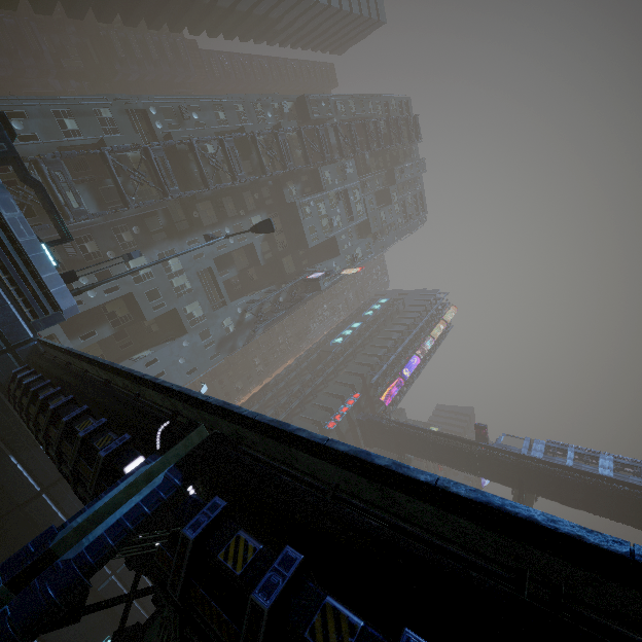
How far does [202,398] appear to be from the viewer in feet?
17.6

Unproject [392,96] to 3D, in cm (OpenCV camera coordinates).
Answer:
(1489, -4686, 6892)

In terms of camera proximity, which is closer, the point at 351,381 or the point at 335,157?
the point at 335,157

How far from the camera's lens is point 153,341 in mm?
34953

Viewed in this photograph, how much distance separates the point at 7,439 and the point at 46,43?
211ft

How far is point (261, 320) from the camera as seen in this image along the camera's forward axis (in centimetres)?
3997

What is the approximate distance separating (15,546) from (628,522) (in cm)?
4896

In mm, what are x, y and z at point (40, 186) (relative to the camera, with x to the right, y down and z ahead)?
(-13735, -6577, 16163)

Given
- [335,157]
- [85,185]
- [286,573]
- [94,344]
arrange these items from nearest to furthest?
[286,573] < [85,185] < [94,344] < [335,157]

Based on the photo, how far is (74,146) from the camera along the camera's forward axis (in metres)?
26.5

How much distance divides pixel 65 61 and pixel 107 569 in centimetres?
6837

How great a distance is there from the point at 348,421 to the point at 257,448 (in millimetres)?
51118

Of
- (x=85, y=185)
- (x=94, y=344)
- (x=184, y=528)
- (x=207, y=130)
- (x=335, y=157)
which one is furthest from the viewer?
(x=335, y=157)

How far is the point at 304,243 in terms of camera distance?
43.0 meters

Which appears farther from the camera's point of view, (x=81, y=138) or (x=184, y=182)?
(x=184, y=182)

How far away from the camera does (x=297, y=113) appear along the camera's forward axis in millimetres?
44486

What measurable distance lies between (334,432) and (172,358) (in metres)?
26.9

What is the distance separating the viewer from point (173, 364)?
1294 inches

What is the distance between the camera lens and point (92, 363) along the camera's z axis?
983 centimetres

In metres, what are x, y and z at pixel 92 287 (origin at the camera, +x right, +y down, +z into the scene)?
(-12.49, -1.82, 17.96)

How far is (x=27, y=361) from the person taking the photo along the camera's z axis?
13.7 meters

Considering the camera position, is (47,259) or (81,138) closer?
(47,259)

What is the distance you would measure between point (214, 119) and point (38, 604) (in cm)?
4089
